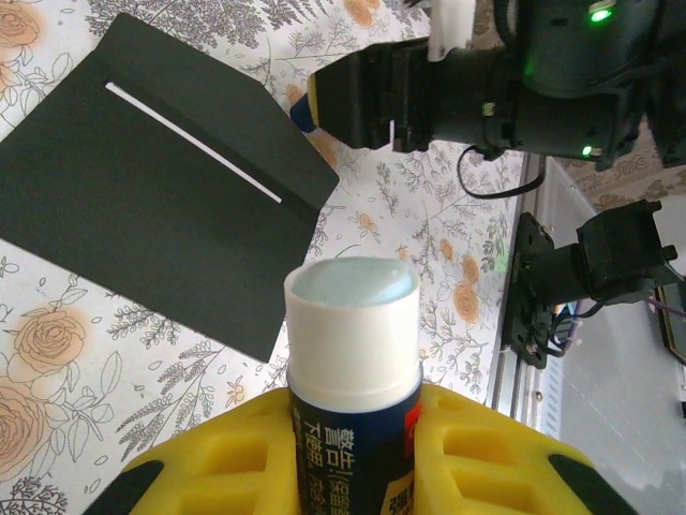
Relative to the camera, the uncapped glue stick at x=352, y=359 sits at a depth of 6.6 centimetres.
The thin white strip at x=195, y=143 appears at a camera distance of 27.0 centimetres.
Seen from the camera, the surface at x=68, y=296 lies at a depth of 20.3 centimetres.
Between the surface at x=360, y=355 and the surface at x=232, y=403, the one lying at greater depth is the surface at x=232, y=403.
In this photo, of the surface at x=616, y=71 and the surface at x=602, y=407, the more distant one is the surface at x=602, y=407.
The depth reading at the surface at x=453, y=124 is 25.5 centimetres.
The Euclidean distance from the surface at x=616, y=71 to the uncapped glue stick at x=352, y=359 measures 19.3 centimetres.
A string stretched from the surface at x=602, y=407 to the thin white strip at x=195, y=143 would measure 56.2 centimetres.
